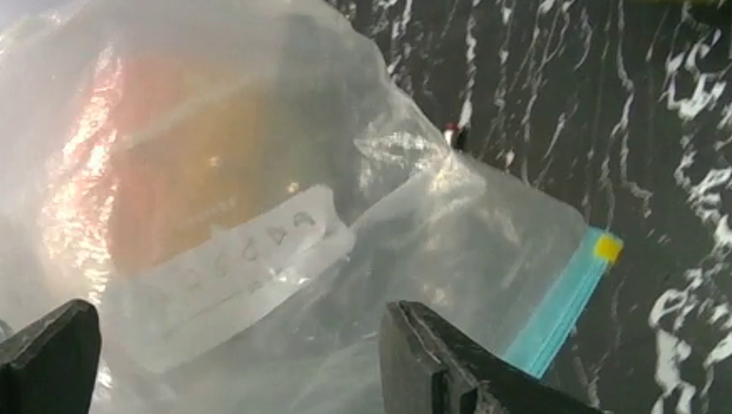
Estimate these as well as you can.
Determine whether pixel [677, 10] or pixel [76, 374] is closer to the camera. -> That would be pixel [76, 374].
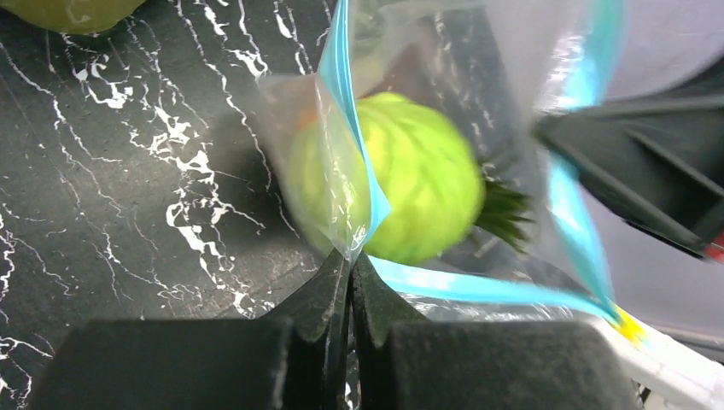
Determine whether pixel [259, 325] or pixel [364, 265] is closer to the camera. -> That would be pixel [259, 325].
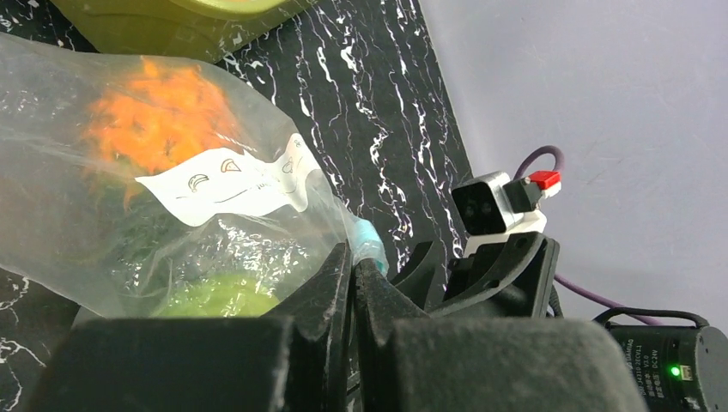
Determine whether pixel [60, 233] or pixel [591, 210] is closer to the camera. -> That would be pixel [60, 233].
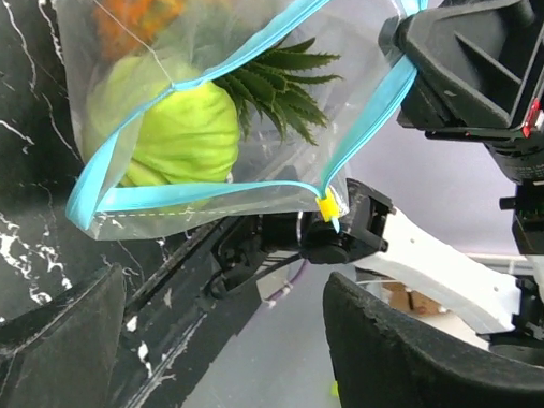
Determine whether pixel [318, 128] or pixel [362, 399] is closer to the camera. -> That would be pixel [362, 399].
